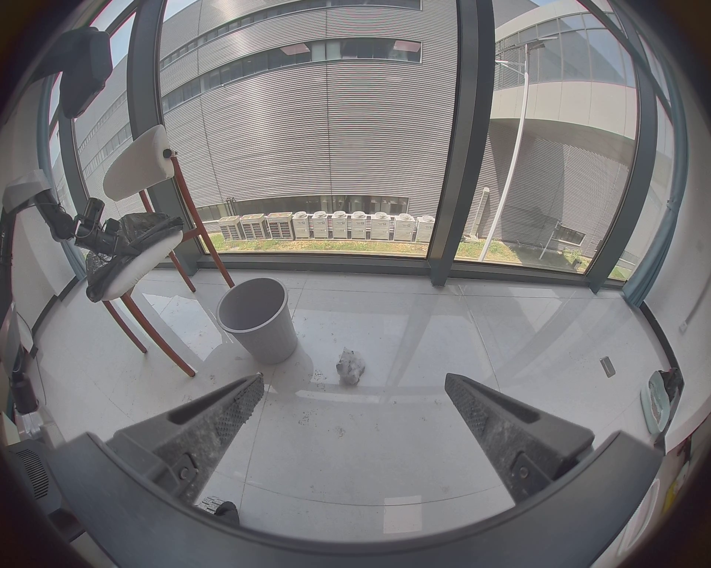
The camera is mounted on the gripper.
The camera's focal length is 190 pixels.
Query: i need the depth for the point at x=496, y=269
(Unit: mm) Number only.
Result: 963
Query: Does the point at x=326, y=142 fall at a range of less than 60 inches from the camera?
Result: Yes
